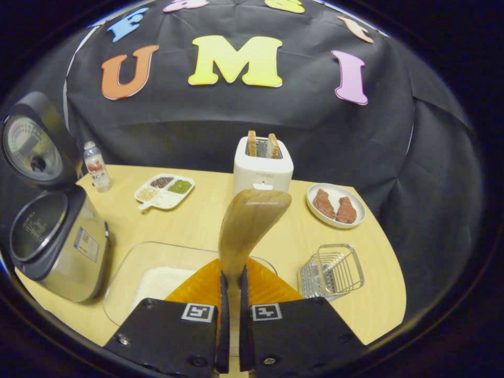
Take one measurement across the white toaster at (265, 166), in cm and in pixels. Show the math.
Actual span: about 12.3 cm
Opposite edges: (233, 166), (293, 166)
Span in pixels = 293 - 233 = 60 px
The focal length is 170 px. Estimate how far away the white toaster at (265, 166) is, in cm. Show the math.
Depth = focal length * actual span / span in pixels = 170 * 12.3 / 60 = 34.9 cm
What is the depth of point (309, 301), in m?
0.06
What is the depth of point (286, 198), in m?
0.09
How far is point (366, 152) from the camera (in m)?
0.57
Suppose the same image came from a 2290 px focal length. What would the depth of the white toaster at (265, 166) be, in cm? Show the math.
Depth = focal length * actual span / span in pixels = 2290 * 12.3 / 60 = 469.4 cm
